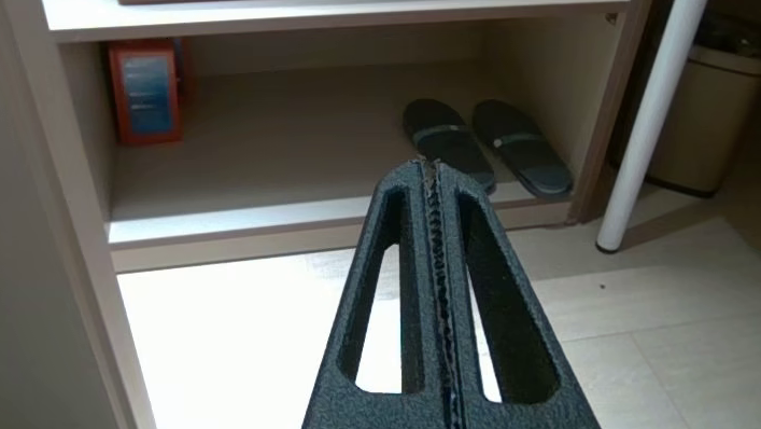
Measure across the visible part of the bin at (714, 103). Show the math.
True span: about 32.5 cm
Edges: (683, 190), (745, 20)
Apparent span = sqrt((745 - 683)^2 + (190 - 20)^2) = 181 px
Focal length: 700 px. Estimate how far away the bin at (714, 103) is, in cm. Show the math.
Depth = focal length * true span / apparent span = 700 * 32.5 / 181 = 125.7 cm
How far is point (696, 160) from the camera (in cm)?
132.3
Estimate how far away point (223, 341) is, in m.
1.04
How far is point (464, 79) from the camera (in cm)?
147.8
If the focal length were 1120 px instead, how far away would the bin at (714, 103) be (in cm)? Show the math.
Depth = focal length * true span / apparent span = 1120 * 32.5 / 181 = 201.1 cm
